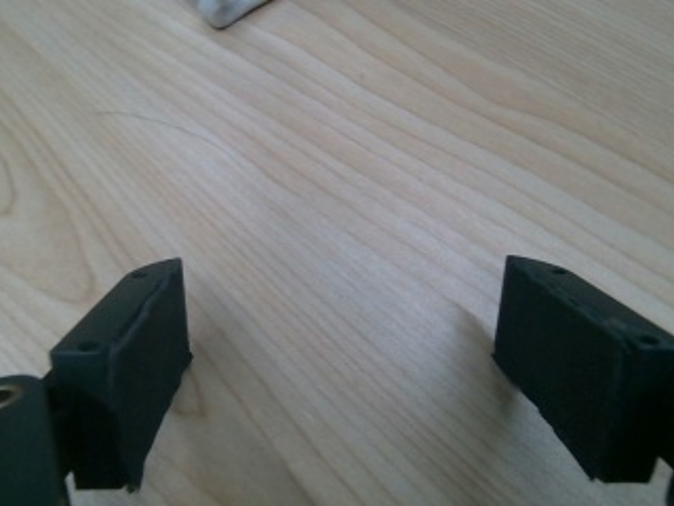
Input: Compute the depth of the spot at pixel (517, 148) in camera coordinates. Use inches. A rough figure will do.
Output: Depth: 5 in.
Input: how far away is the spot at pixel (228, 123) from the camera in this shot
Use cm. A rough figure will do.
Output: About 13 cm.
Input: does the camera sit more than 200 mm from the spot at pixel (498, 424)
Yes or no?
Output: No
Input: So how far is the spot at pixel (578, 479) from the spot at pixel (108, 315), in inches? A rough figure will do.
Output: roughly 4 in
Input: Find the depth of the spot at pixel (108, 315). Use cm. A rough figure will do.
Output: The camera is 7 cm from the spot at pixel (108, 315).
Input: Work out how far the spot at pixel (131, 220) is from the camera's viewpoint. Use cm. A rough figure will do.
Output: Its depth is about 12 cm.
